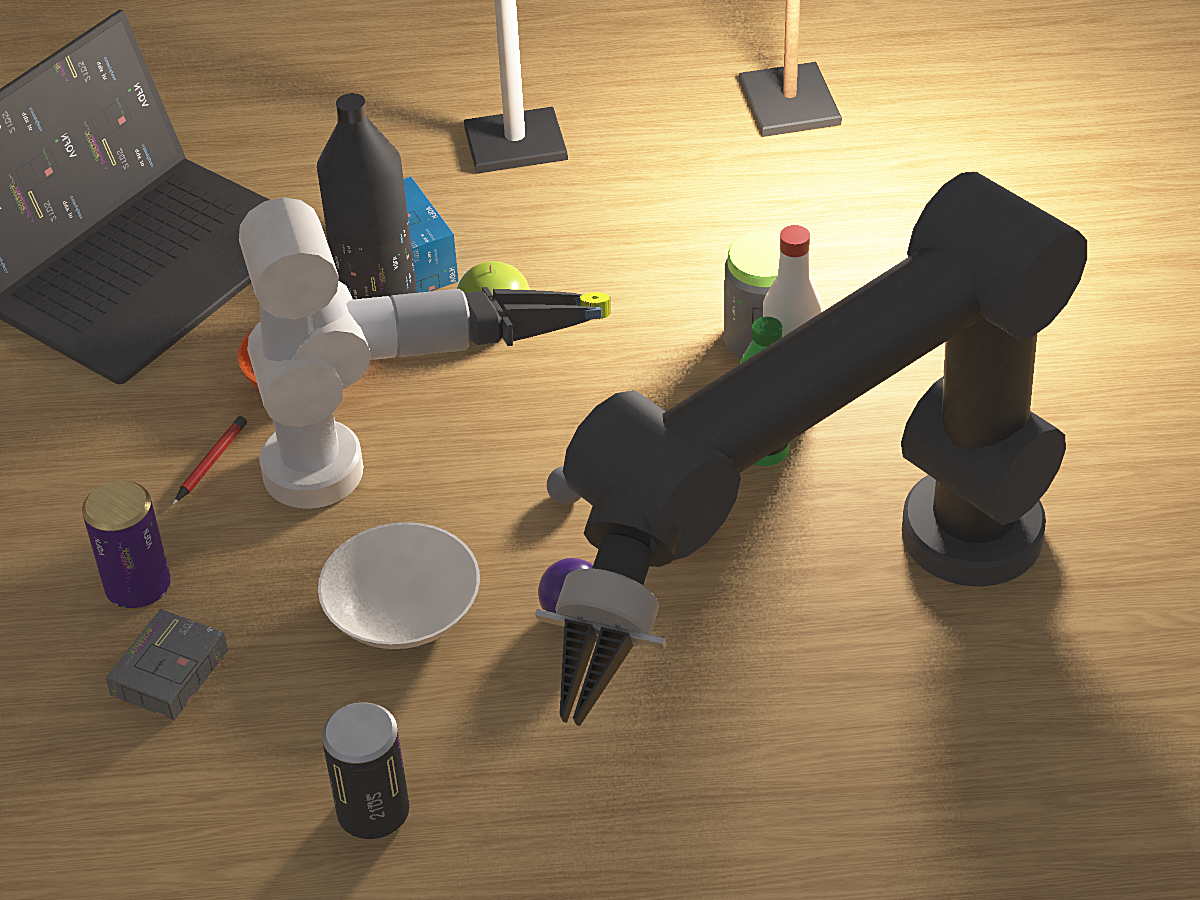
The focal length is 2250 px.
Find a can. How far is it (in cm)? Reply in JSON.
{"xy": [366, 770], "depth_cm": 194.8}
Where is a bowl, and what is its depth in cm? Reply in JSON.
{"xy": [399, 585], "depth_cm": 223.3}
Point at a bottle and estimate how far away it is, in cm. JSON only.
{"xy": [365, 206], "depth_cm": 232.7}
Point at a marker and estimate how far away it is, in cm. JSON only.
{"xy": [211, 457], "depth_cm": 235.8}
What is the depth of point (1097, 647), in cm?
215.4
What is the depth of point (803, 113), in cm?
273.4
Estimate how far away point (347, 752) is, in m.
1.94
